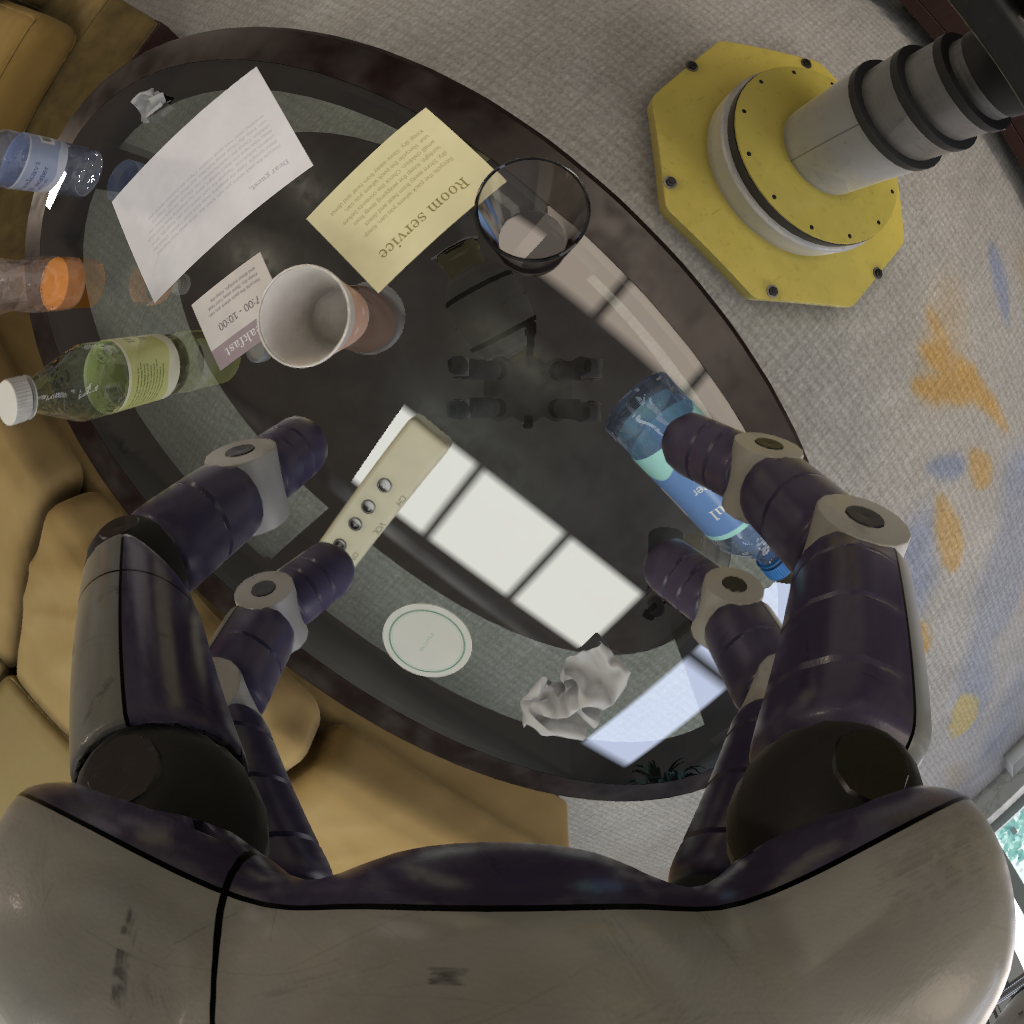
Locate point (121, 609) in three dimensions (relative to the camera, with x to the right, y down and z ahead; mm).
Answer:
(-71, 18, 69)

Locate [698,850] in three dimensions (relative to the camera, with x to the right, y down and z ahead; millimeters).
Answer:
(44, 79, 91)

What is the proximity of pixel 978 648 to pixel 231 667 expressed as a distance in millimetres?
2005

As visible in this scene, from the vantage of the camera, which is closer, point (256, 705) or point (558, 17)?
point (256, 705)

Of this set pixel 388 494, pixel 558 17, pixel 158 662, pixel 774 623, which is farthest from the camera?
pixel 558 17

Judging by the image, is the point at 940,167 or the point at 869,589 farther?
the point at 940,167

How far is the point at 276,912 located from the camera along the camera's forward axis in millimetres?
32

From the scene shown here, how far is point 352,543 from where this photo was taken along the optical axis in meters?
0.435

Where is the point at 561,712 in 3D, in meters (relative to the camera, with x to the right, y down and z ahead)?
(0.052, 0.211, 0.488)

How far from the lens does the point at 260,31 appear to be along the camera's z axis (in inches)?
10.52

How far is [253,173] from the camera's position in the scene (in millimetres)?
328

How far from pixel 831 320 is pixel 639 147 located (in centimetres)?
51.8

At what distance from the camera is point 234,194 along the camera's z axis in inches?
13.16

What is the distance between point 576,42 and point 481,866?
3.696 ft

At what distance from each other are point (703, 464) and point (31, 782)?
4.535 feet

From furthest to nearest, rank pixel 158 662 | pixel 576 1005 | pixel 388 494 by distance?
pixel 388 494, pixel 158 662, pixel 576 1005

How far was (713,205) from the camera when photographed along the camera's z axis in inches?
28.27

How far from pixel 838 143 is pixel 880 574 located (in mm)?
760

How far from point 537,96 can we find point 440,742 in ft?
3.529

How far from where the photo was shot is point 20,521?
0.548 meters

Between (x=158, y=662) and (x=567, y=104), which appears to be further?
(x=567, y=104)

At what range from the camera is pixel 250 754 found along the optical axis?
11.0cm

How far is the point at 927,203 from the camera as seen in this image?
0.684 metres
